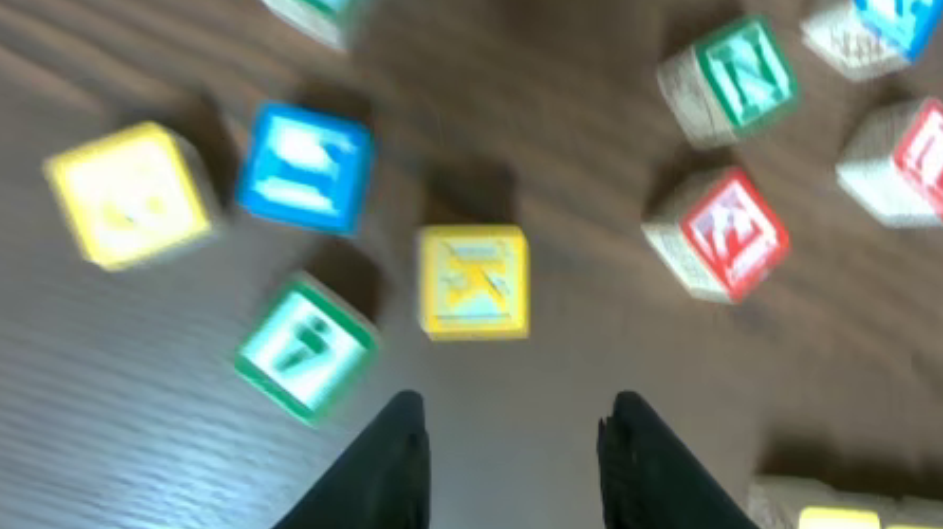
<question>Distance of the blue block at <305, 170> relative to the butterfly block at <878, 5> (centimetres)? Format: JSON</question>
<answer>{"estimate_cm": 19.8}</answer>
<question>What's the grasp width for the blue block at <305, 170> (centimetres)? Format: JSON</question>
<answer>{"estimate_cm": 3.3}</answer>
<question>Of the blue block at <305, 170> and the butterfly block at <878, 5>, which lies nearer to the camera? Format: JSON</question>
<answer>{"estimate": "blue block"}</answer>
